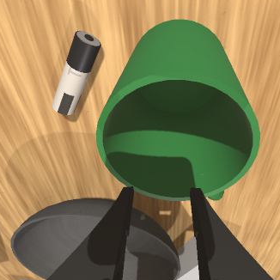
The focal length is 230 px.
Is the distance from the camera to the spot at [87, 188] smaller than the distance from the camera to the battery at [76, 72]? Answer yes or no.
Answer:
No.
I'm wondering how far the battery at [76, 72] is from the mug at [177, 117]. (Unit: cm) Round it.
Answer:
Roughly 8 cm.
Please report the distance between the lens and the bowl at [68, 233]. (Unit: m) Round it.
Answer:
Roughly 0.34 m.
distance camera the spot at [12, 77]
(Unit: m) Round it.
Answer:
Roughly 0.21 m.
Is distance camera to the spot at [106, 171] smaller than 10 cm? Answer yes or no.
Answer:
No.
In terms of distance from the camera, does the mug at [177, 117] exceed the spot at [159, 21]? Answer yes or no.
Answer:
Yes.
